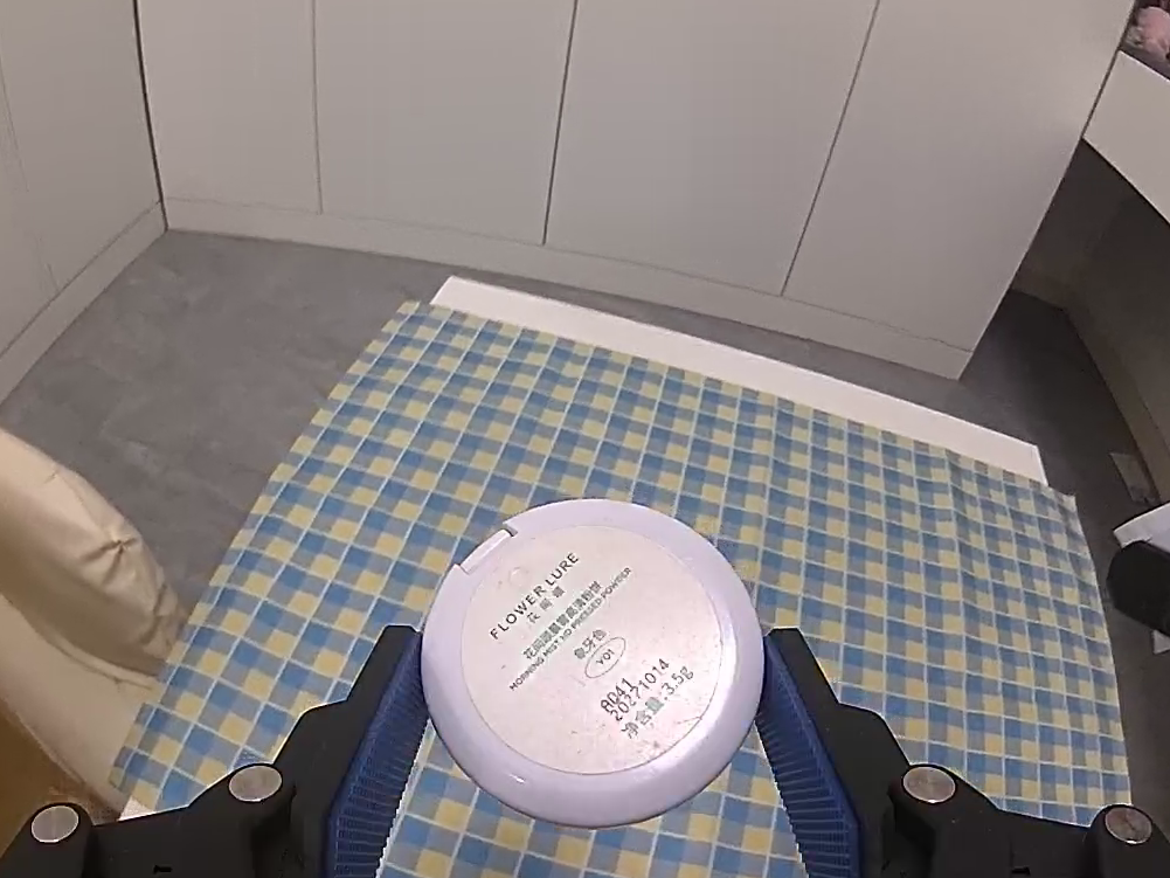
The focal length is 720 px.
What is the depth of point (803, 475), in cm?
48.5
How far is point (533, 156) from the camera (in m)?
1.197
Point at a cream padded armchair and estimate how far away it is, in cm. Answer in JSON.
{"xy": [22, 561], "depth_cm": 31.6}
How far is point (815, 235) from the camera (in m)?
1.220
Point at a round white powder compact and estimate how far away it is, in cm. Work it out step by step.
Position in the image: (594, 645)
Edges: (466, 772), (722, 555)
Size in pixels = sqrt((722 - 466)^2 + (772 - 555)^2) = 336 px
Physical size ≈ 5.5 cm
Depth = focal length * physical size / size in pixels = 720 * 5.5 / 336 = 11.8 cm
